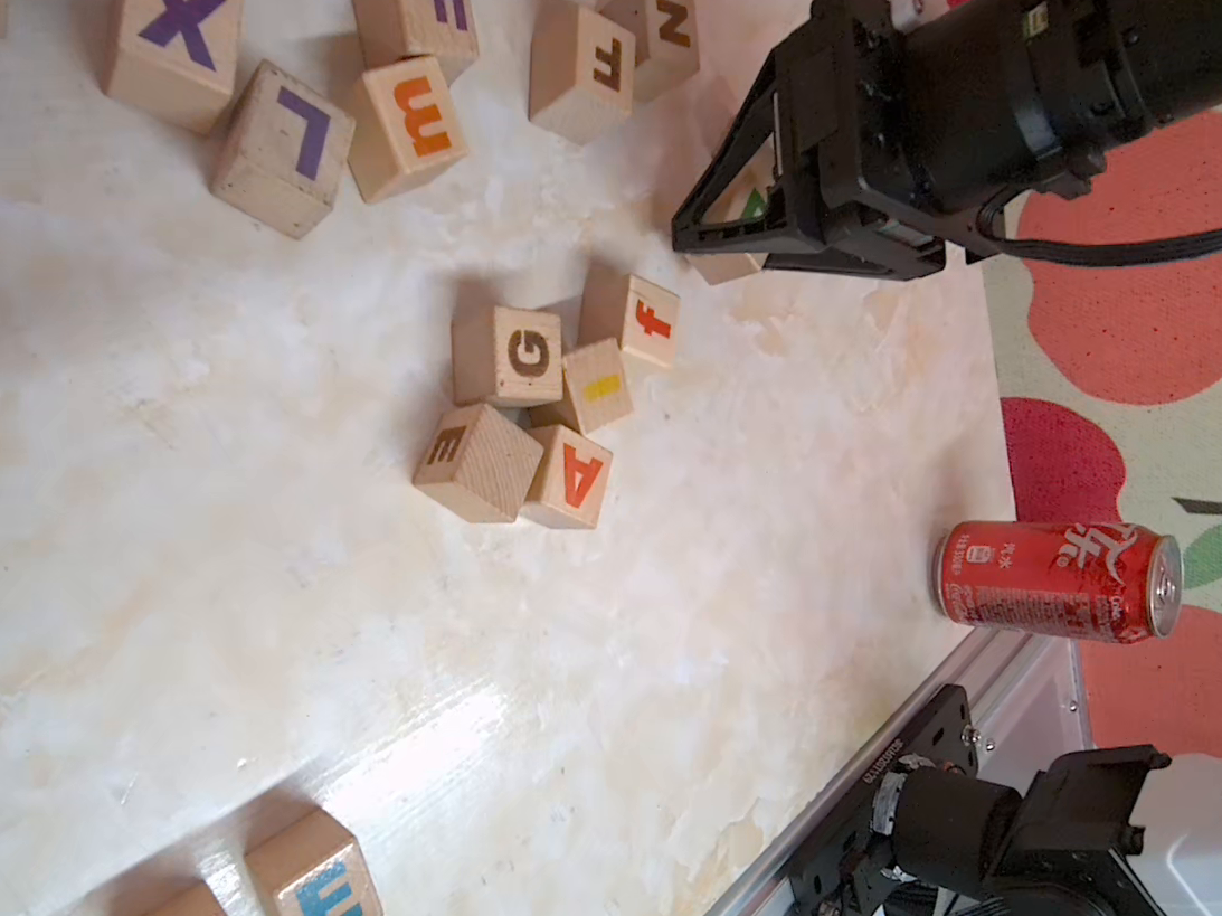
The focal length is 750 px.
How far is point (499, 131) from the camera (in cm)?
29.1
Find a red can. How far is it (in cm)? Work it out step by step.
Pixel: (1050, 578)
Edges: (1056, 634), (1060, 524)
Size in pixels = √((1060 − 1056)² + (634 − 524)²) = 110 px
Real size ≈ 6.1 cm
Distance = focal length × real size ÷ size in pixels = 750 × 6.1 ÷ 110 = 41.6 cm
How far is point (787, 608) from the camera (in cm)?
40.7
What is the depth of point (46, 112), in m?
0.207
